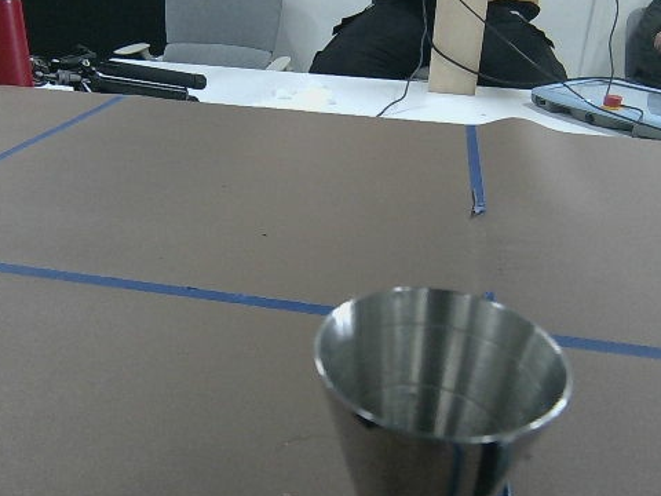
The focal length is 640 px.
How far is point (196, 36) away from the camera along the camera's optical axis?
228.5 cm

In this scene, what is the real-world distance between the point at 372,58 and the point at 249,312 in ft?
4.001

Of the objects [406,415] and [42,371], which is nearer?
[406,415]

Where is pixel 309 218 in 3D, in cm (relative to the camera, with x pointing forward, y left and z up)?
(46.0, 1.5, 2.1)

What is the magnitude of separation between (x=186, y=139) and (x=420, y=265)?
0.304m

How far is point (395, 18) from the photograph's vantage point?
1506 mm

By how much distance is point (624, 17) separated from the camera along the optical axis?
2317 millimetres

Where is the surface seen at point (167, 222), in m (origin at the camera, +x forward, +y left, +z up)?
(0.443, 0.113, 0.018)

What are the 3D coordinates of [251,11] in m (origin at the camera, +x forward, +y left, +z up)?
(2.226, 0.278, 0.831)

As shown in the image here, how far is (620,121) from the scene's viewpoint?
1.039 meters

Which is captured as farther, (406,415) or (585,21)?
(585,21)

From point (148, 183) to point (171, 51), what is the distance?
1943 millimetres

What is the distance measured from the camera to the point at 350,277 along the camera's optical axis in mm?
385

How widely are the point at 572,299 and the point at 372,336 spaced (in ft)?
0.870

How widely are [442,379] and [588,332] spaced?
0.744 feet

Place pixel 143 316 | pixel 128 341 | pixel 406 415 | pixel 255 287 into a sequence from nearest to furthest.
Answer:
pixel 406 415
pixel 128 341
pixel 143 316
pixel 255 287

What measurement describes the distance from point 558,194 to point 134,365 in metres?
0.363

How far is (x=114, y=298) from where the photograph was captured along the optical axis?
0.353 m

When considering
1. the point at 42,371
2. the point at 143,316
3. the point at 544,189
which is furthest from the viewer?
the point at 544,189

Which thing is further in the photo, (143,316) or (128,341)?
(143,316)

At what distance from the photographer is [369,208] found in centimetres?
48.0

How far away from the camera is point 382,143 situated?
24.51 inches

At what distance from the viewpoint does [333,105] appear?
115.3 cm
